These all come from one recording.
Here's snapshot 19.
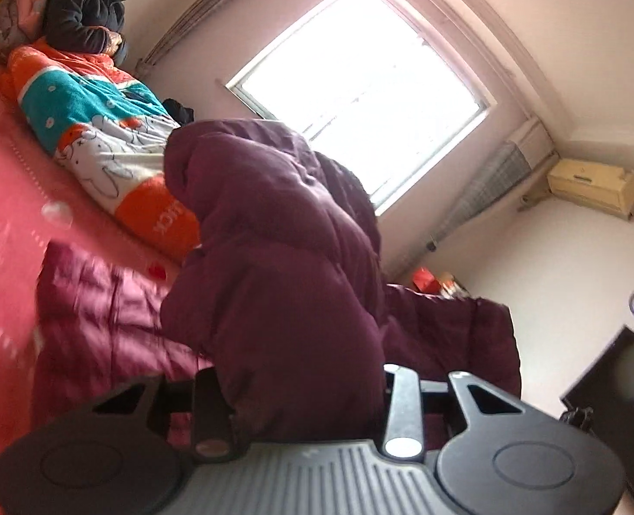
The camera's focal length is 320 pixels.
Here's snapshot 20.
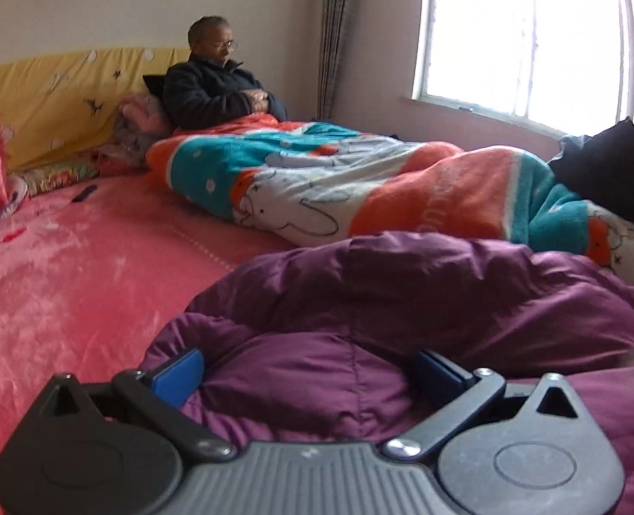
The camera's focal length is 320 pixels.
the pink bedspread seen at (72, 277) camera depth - 0.4 m.
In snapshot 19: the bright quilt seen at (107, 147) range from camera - 0.6 m.
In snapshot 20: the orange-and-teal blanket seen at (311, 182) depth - 0.5 m.
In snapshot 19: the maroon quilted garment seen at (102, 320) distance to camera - 0.3 m.
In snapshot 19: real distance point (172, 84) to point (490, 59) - 2.1 m.
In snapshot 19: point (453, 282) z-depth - 1.7 m.
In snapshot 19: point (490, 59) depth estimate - 1.7 m.
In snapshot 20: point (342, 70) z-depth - 1.9 m.
